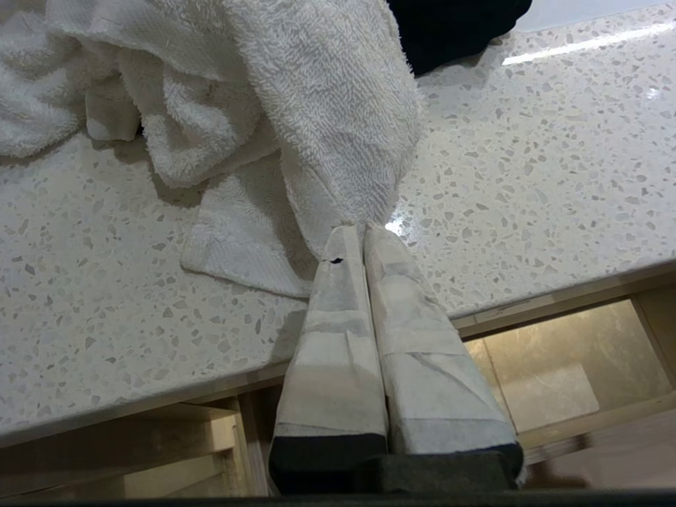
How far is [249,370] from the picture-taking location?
0.166 m

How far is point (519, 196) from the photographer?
7.54 inches

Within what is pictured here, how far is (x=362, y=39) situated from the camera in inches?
5.57

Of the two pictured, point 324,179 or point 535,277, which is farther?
point 535,277

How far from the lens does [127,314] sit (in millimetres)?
171

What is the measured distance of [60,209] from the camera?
18.7cm

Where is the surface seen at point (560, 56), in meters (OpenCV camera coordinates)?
(0.107, -0.095, 0.223)

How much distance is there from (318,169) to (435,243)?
64 mm

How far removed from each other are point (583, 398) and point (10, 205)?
3.431 feet

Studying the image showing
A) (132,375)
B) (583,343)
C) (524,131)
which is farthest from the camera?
(583,343)

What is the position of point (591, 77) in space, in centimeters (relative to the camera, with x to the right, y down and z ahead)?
(11.9, -8.3, 21.9)

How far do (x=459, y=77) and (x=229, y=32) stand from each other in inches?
4.84

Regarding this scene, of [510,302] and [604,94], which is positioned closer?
[510,302]

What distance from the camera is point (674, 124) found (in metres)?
0.209

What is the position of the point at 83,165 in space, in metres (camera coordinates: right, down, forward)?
(-0.112, -0.038, 0.195)

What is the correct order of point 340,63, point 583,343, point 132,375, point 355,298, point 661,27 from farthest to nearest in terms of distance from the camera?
point 583,343 > point 661,27 > point 132,375 > point 340,63 > point 355,298

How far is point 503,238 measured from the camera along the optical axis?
0.184 metres

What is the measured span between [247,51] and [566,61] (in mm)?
168

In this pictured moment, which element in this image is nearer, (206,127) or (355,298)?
(355,298)

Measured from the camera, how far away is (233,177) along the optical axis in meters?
0.179

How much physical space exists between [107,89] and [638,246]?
0.726 feet

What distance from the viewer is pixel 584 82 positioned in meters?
0.217
